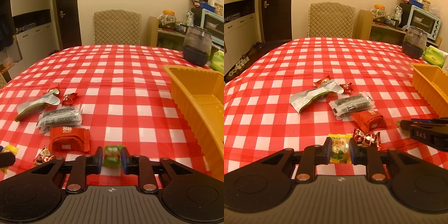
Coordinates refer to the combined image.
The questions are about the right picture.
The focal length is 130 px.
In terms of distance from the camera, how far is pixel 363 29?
1.038 meters

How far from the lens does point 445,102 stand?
0.230 meters

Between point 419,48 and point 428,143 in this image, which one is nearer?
point 428,143

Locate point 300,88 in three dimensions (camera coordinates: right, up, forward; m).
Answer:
(-0.085, 0.057, 0.298)

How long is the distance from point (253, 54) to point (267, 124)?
2.670 meters

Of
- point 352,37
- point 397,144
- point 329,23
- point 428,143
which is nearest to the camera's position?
point 428,143

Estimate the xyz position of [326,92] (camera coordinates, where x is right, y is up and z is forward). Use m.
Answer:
(-0.020, 0.040, 0.265)

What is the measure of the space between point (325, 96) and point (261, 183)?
0.239m

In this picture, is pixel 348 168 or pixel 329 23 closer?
pixel 348 168

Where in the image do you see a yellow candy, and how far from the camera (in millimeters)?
(339,148), 139 millimeters

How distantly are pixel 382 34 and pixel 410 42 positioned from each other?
0.938 m

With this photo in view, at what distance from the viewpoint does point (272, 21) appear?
6.911 feet

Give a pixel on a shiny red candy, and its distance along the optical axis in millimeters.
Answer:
(367, 139), 202 millimeters

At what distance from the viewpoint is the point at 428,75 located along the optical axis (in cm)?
36.6

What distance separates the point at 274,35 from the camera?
2.381 m

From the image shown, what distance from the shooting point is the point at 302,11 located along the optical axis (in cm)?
99.8

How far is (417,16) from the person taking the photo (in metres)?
0.820

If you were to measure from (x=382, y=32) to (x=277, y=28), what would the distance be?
2357 mm

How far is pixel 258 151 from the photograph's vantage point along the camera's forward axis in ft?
0.610
